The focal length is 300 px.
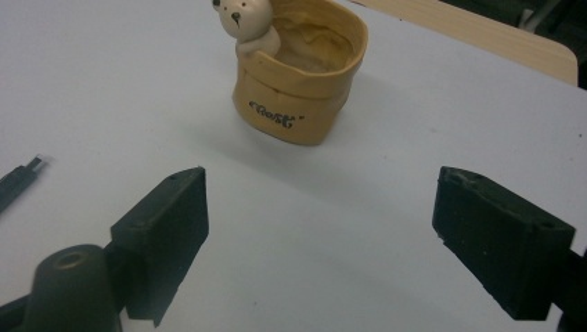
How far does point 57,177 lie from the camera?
20.2cm

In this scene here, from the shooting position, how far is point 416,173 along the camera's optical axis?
220mm

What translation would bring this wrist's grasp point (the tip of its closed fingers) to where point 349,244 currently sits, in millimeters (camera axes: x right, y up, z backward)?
(27, -44, -80)

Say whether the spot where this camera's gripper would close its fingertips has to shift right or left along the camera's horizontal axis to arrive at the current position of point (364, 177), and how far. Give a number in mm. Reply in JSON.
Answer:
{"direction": "right", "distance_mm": 43}

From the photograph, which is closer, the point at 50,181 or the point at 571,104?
the point at 50,181

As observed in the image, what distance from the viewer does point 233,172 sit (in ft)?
0.695

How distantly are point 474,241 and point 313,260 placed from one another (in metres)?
0.118

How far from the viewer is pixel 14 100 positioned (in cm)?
23.0

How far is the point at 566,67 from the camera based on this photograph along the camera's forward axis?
1.043 ft

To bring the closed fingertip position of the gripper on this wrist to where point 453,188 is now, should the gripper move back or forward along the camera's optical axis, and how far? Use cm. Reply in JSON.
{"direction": "back", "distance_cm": 2.6}

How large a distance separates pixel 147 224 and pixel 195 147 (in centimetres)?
16.1

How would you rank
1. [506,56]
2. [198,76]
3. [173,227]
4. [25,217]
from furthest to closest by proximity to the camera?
[506,56], [198,76], [25,217], [173,227]

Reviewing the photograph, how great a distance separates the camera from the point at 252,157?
21.9 cm

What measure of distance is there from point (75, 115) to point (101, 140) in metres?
0.034

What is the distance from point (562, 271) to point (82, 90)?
29.8cm

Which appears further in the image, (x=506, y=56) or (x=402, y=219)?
(x=506, y=56)

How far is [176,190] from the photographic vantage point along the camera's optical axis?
0.081 m

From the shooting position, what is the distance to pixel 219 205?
20.0 cm

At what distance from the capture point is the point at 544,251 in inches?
2.55

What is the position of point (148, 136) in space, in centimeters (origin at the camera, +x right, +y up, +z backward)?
(-10.7, 2.2, -22.2)

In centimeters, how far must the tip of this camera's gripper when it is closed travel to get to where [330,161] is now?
11.1

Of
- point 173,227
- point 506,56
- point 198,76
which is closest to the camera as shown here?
point 173,227

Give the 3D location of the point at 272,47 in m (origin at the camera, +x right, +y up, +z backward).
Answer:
(-0.012, 0.066, -0.169)

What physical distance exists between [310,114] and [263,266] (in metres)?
0.099

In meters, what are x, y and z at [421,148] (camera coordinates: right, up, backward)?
(0.099, 0.013, -0.231)

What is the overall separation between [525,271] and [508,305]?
1.0 cm

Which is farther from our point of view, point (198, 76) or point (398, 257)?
point (198, 76)
